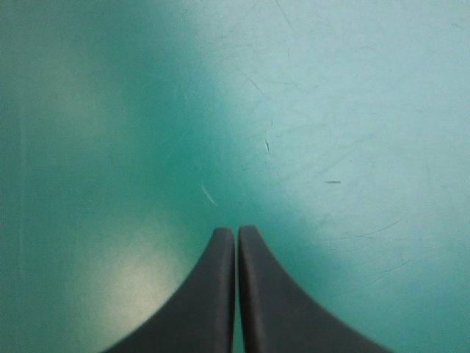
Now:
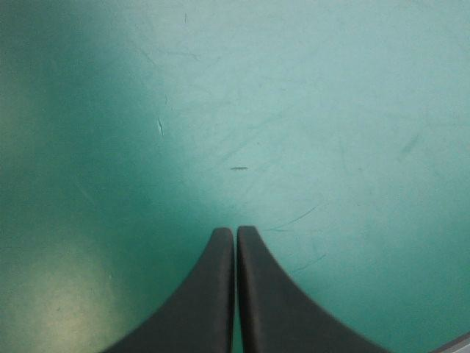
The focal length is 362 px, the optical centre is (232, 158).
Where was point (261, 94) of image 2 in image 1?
[353, 118]
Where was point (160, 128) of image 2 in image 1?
[266, 146]
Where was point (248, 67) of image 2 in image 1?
[342, 94]
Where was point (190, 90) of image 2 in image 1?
[291, 114]
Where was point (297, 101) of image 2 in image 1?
[387, 124]
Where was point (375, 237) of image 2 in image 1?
[457, 248]
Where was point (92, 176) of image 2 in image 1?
[213, 184]
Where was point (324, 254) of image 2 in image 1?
[409, 260]
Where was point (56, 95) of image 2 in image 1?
[185, 118]
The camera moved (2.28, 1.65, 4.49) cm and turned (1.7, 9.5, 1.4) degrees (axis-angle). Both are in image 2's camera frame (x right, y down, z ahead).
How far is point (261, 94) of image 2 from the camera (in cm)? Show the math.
Match in image 1: (353, 118)
Lens distortion: small
With the camera's turn undone = (353, 118) rotated by (-1.7, -9.5, -1.4) degrees = (288, 128)
Shift in y = 128 - 94 = 34 px
Pixels from centre = 128 - 158 = -30 px
Depth = (focal length * move down - pixels from centre * move ahead) / shift = (362 * 1.65 - (-30) * 4.49) / 34 = (597.3 - (-134.7)) / 34 = 732 / 34 = 21.5 cm
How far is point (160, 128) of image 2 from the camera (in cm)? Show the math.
Match in image 1: (266, 146)
Lens distortion: small
With the camera's turn undone = (266, 146) rotated by (-1.7, -9.5, -1.4) degrees = (206, 157)
Shift in x = 206 - 160 = 46 px
Pixels from centre = 206 - 232 = -26 px
Depth = (focal length * move right - pixels from centre * move ahead) / shift = (362 * 2.28 - (-26) * 4.49) / 46 = (825.36 - (-116.74)) / 46 = 942.1 / 46 = 20.5 cm
